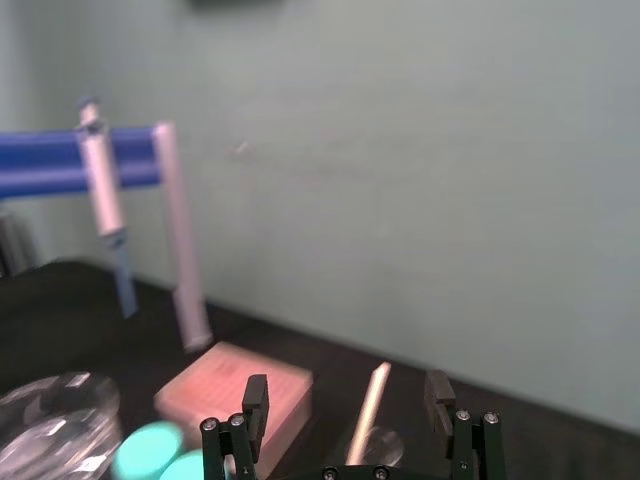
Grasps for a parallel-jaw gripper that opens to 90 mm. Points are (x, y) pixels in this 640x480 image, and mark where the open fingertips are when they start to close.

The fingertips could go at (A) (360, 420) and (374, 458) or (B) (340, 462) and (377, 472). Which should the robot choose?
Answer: B

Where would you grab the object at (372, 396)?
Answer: [[351, 423], [389, 434]]

